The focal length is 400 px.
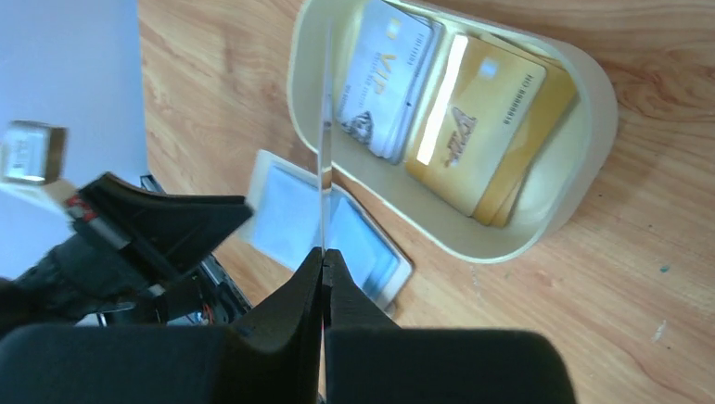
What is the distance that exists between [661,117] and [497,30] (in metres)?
0.074

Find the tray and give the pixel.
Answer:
[546, 216]

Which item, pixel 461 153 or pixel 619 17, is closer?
pixel 619 17

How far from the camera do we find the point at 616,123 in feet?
0.563

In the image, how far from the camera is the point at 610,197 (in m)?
0.182

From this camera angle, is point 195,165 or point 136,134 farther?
point 136,134

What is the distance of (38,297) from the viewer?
27.9 cm

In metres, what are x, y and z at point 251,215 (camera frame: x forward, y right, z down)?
(0.348, -0.093, 0.012)

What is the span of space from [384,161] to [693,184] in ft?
0.518

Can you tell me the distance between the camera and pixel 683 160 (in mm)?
160

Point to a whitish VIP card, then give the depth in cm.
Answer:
(389, 77), 24.8 cm

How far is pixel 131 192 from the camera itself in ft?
1.016

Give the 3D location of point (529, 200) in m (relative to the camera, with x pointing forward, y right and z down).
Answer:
(0.201, 0.085, -0.001)

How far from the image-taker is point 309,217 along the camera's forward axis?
0.333m

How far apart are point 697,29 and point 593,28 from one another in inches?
1.39

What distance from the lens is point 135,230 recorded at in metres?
0.298

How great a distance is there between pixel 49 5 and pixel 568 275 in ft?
2.412

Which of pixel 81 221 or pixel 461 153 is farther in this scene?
pixel 81 221

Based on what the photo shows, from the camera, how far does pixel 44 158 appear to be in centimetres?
26.7
